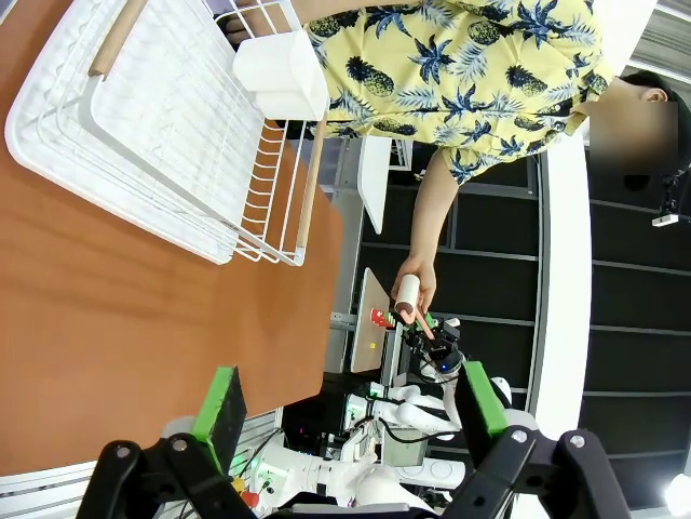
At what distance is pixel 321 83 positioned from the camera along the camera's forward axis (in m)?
0.556

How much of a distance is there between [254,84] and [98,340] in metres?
0.390

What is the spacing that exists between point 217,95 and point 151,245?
0.254 metres

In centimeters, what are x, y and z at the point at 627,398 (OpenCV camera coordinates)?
(291.1, 136.9, 312.2)

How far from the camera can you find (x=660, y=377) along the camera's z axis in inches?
120.29

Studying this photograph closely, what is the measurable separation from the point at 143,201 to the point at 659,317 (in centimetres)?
453.9

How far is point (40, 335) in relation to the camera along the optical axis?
0.918ft

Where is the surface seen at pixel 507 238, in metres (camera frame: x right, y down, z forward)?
(1.678, -0.277, 3.799)

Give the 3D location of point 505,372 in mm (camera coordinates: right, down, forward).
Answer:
(1606, 1070, 3596)

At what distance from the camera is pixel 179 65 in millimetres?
436

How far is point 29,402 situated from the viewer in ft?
0.856

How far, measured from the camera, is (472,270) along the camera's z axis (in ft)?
12.608

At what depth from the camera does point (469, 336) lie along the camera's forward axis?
3753 mm

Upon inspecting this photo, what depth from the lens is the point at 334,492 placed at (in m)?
0.928

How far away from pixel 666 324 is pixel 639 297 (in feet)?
1.577

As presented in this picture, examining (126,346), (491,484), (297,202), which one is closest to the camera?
(491,484)

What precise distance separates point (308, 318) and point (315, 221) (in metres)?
0.267

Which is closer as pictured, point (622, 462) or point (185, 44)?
point (185, 44)

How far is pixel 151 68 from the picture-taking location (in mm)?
385

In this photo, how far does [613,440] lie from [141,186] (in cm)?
445.6

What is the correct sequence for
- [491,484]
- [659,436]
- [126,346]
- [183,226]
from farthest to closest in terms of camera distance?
[659,436] → [183,226] → [126,346] → [491,484]

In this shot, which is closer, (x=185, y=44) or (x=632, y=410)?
(x=185, y=44)

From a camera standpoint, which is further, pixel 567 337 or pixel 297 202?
pixel 567 337
